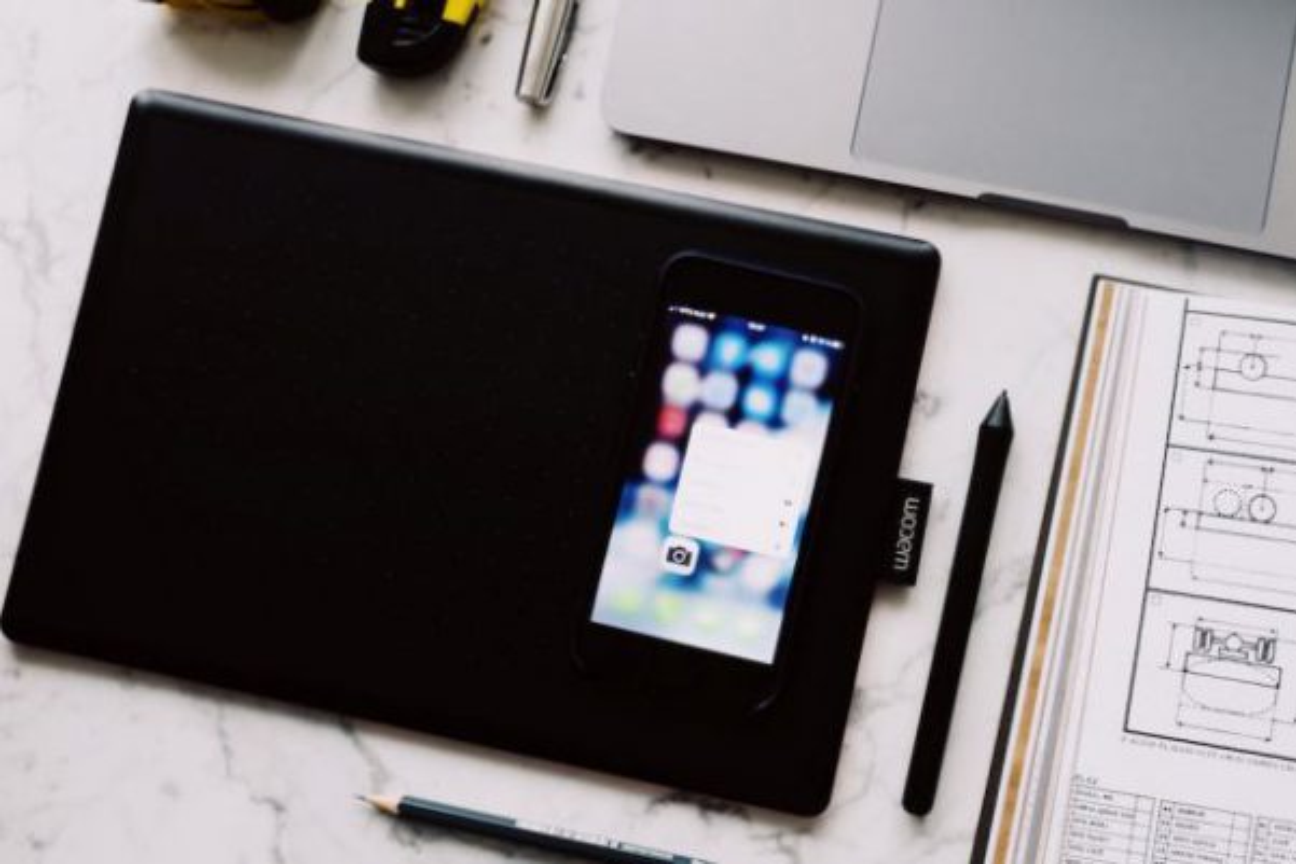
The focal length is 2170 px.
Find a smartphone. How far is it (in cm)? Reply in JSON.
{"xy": [723, 481], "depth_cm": 71.1}
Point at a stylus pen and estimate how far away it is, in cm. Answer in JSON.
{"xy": [960, 608], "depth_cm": 71.4}
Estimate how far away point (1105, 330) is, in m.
0.720
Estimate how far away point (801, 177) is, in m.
0.741
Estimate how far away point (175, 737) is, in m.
0.725
